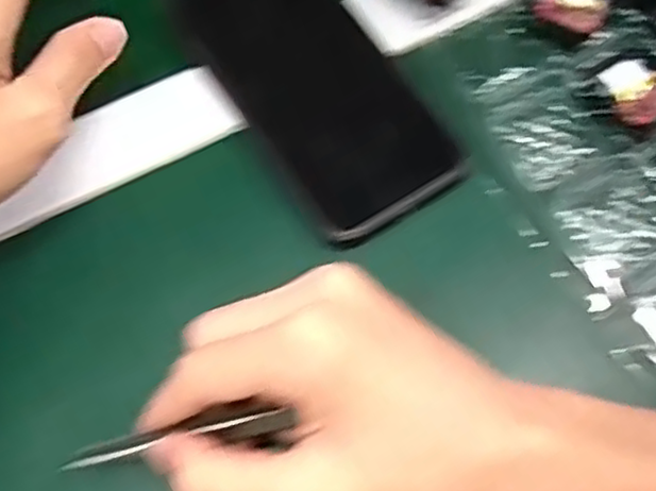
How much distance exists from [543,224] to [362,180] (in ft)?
0.281

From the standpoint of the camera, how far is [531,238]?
1.092ft

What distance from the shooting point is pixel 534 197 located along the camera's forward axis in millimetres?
339

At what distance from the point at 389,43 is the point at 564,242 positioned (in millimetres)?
130

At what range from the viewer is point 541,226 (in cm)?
33.4

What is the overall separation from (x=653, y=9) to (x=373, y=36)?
0.488ft

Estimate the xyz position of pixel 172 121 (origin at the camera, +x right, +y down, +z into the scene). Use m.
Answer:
(-0.068, -0.055, 0.359)

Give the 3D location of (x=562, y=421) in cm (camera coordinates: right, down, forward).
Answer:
(8.3, 6.2, 24.6)

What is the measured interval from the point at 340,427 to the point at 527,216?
0.155 meters

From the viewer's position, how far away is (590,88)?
356 mm

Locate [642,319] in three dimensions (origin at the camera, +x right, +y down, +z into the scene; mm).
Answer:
(136, 32, 303)

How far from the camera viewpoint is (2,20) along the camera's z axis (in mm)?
304

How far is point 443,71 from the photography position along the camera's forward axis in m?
0.364

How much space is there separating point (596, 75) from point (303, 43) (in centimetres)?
14.3

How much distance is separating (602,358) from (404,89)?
15.6 centimetres

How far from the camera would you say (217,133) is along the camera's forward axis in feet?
1.182

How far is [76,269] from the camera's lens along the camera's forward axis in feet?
1.126

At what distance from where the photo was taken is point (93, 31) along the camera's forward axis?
1.127 ft
